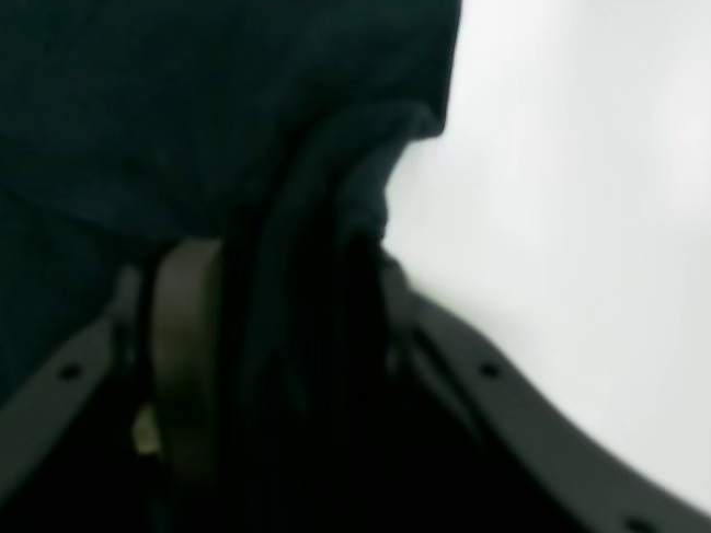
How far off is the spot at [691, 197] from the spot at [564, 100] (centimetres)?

2.7 centimetres

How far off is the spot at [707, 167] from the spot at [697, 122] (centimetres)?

0.8 centimetres

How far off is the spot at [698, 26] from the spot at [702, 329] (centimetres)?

5.2 centimetres

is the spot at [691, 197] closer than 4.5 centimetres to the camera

no

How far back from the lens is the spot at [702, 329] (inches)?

4.0 inches

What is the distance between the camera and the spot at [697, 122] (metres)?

0.109 metres

